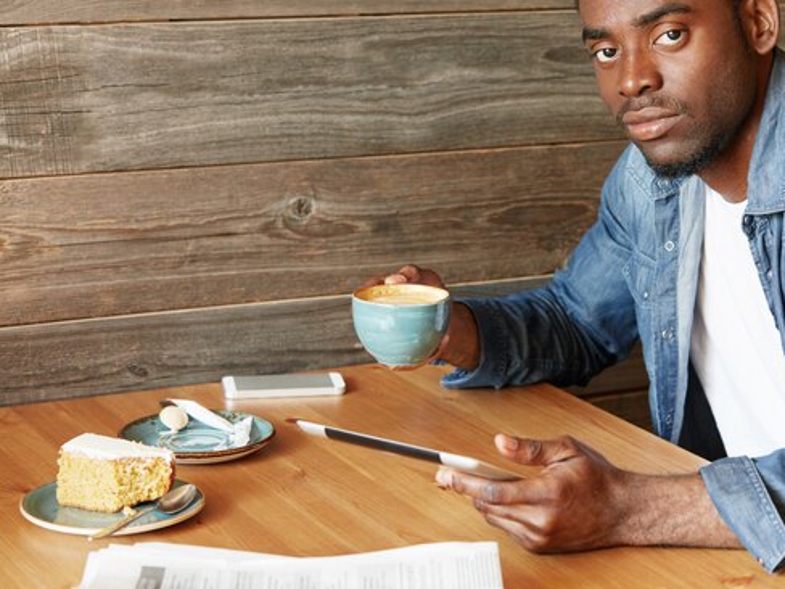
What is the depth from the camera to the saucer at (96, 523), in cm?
121.0
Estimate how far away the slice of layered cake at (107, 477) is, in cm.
123.0
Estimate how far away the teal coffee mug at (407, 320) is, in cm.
142.8
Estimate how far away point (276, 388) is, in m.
1.641
